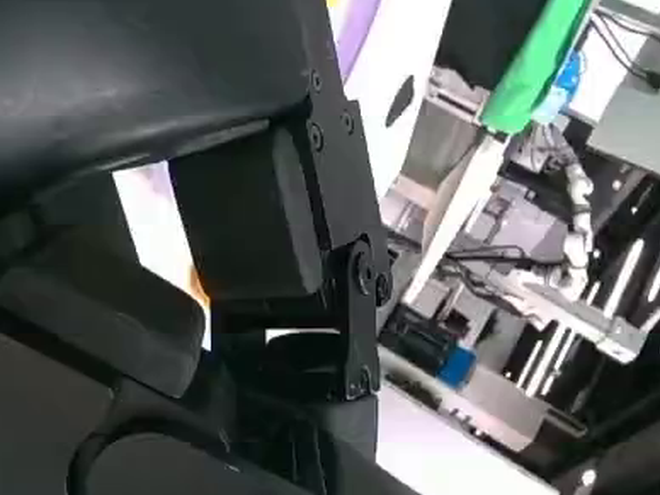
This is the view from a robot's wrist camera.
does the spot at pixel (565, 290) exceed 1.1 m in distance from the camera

yes

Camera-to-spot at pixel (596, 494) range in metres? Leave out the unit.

4.68

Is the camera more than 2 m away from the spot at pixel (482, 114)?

no

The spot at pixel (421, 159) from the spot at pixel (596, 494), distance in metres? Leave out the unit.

4.10

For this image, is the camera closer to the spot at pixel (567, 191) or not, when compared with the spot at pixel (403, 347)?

yes

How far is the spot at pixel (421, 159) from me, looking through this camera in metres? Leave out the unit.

1.49

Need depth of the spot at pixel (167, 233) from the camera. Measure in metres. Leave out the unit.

0.33

